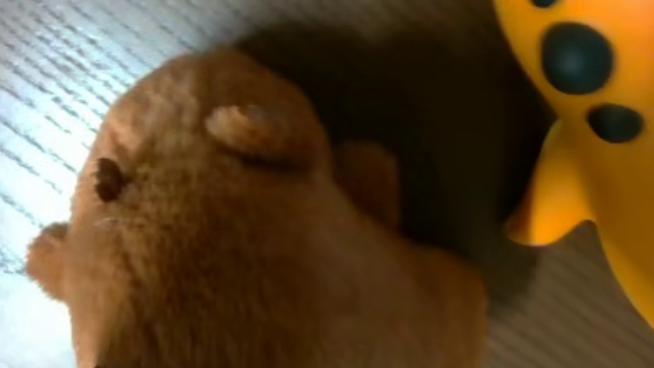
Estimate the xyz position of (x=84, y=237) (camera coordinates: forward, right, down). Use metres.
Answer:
(0.102, -0.047, 0.010)

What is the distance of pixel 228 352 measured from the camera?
0.091 m

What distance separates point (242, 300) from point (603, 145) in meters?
0.076

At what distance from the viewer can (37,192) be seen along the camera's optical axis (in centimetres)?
16.5

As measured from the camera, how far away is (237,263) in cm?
9.5

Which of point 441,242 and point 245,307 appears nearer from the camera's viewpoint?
point 245,307

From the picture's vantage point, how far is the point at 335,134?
0.156 m

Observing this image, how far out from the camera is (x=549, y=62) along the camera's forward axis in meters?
0.099

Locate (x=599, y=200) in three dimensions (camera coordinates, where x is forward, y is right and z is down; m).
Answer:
(0.127, 0.064, 0.004)

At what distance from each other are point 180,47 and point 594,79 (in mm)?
104

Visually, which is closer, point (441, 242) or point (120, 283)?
point (120, 283)

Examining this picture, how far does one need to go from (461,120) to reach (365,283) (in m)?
0.067

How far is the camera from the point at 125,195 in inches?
3.97

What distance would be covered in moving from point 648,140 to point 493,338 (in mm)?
97

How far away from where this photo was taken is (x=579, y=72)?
3.79 inches

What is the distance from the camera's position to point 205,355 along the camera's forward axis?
9.0cm

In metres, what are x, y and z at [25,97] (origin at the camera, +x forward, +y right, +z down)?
(0.156, -0.087, -0.025)

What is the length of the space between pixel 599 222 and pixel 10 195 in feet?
0.555

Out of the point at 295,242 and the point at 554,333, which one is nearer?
the point at 295,242

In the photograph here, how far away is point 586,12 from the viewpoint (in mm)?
91
